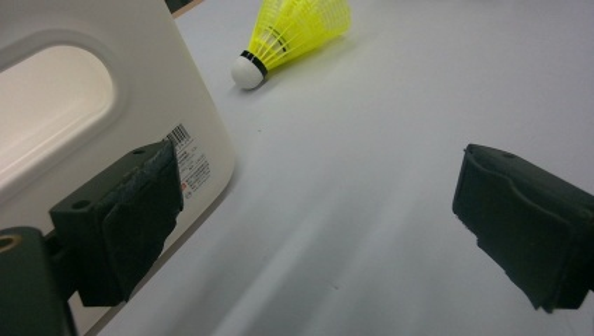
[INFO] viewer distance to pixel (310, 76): 253 mm
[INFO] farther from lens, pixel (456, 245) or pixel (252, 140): Pixel (252, 140)
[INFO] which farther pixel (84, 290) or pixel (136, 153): Pixel (136, 153)
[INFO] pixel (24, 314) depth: 47 mm
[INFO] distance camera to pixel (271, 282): 143 mm
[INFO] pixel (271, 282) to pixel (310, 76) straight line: 172 mm
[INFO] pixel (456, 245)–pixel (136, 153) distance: 132 mm
